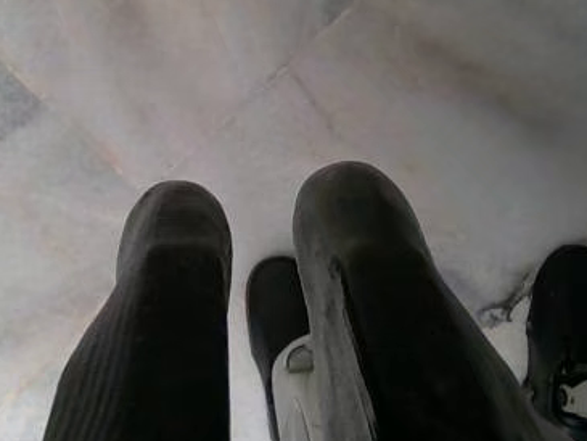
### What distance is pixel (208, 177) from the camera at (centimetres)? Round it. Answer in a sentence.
Pixel (208, 177) has a depth from the camera of 64 cm.

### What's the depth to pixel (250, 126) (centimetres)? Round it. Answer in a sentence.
Pixel (250, 126) lies at roughly 65 cm from the camera.

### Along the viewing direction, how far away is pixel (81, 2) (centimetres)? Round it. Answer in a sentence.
Measured from the camera, pixel (81, 2) is 63 cm away.

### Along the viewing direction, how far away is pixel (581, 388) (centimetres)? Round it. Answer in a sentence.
The z-distance from the camera to pixel (581, 388) is 56 cm.

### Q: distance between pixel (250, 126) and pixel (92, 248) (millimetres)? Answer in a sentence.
The distance separating pixel (250, 126) and pixel (92, 248) is roughly 196 mm.

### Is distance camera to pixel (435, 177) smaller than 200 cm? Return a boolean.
True

